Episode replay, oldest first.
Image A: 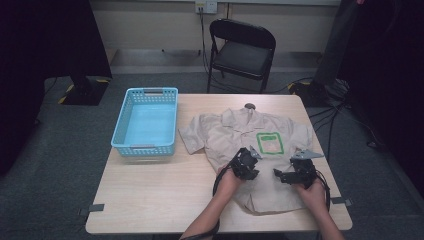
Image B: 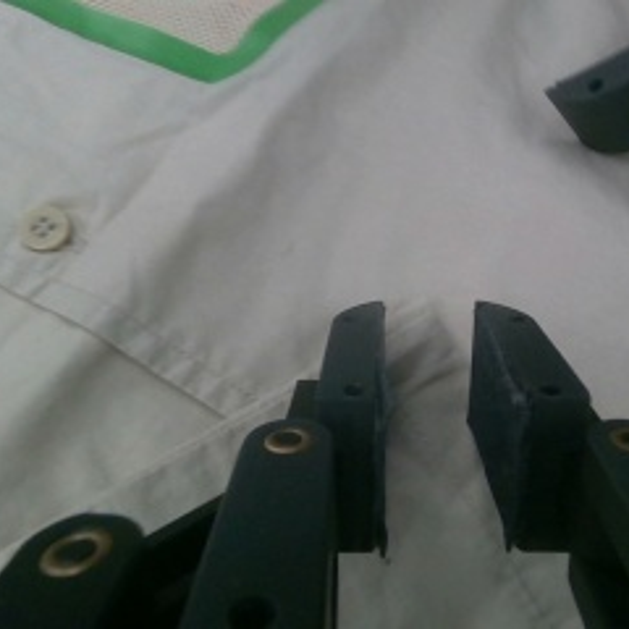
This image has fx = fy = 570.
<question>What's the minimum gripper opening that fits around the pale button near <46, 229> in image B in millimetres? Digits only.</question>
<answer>11</answer>
